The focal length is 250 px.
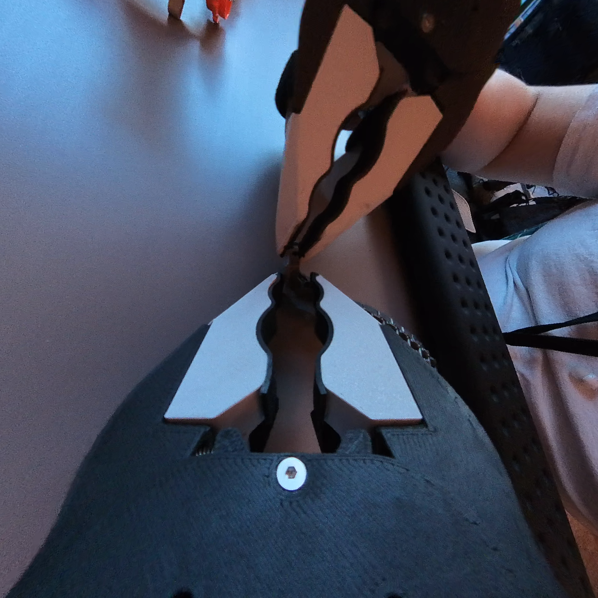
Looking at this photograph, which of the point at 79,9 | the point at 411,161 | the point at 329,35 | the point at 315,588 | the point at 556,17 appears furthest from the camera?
the point at 556,17

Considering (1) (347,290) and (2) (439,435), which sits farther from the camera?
(1) (347,290)

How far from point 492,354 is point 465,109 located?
17.4 centimetres

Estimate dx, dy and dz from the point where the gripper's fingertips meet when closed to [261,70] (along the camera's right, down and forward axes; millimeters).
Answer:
(-32, -185, 67)

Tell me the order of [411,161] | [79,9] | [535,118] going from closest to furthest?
[411,161] → [79,9] → [535,118]

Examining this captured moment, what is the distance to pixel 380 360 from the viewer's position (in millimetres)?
80

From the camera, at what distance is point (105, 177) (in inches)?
5.21

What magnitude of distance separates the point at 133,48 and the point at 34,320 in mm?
185

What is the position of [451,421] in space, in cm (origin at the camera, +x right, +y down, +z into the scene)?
(3.8, 3.1, 6.3)

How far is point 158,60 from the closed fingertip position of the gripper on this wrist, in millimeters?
178

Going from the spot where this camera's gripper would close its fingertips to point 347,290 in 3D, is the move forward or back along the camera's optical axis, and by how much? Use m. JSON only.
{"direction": "forward", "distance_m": 0.033}

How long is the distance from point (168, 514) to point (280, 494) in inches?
0.79

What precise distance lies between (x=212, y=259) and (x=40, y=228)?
0.074 metres

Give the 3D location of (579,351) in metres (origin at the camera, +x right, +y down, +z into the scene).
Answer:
(0.240, 0.045, 0.215)

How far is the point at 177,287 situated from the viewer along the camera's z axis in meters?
0.132

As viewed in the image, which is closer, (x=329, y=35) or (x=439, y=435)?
(x=439, y=435)

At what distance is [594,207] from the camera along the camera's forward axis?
25.9 cm

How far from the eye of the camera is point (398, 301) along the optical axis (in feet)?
0.680

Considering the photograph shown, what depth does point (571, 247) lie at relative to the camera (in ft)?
0.826

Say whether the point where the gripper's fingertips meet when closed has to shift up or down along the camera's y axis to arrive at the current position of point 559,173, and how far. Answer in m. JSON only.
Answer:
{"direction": "up", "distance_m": 0.119}

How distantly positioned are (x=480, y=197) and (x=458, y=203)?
67.48 inches

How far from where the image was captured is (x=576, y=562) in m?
0.172

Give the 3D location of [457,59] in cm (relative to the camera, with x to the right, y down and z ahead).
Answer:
(7.0, -10.6, 11.1)

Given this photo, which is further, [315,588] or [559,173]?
[559,173]

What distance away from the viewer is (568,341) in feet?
0.721

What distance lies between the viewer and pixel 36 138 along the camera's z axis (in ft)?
0.405

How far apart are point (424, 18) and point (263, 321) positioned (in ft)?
0.457
